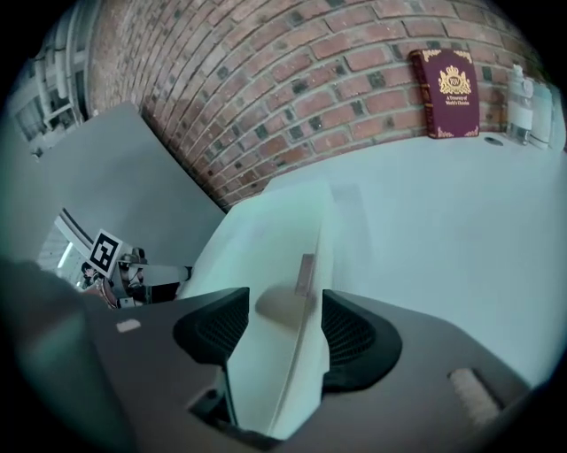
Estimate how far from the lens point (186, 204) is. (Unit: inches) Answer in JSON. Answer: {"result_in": 20.8}
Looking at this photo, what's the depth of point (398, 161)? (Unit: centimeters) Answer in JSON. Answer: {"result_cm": 23.6}
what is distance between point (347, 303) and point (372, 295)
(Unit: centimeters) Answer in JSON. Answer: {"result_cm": 13.0}
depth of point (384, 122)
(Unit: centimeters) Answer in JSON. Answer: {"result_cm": 25.1}
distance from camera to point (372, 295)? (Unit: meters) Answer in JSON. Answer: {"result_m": 0.150}
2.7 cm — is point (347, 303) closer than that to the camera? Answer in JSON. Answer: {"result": false}
